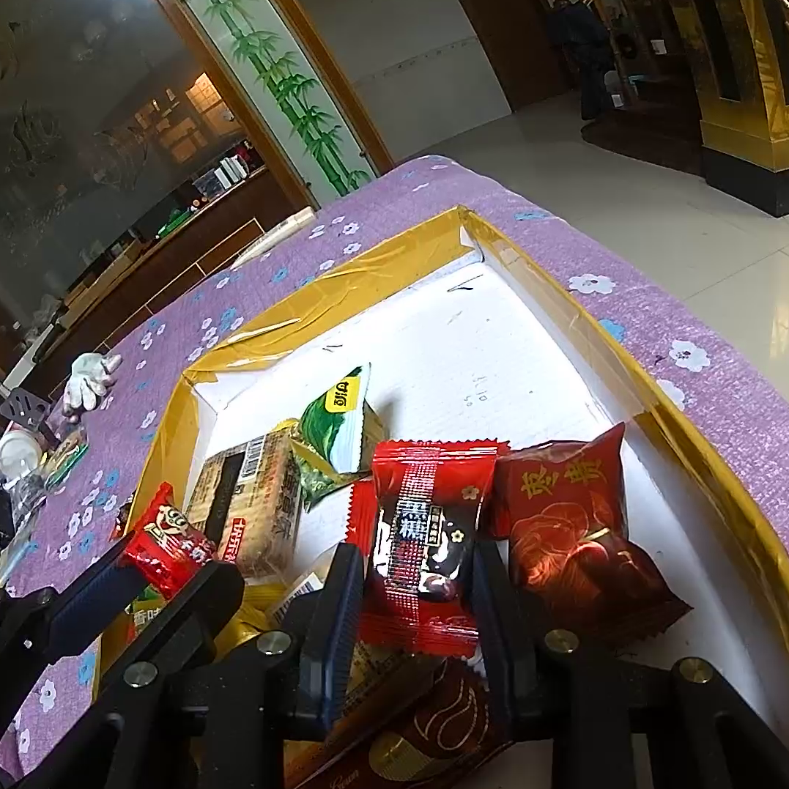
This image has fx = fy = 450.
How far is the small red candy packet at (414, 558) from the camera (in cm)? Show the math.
True size: about 6.0 cm
Opposite edges: (400, 647), (434, 441)
Size in the image = sqrt((434 - 400)^2 + (647 - 441)^2) = 209 px
Depth = focal length * true size / size in the image = 450 * 6.0 / 209 = 12.9 cm
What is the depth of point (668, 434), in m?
0.11
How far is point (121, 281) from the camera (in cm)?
103.3
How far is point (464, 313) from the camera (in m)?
0.24
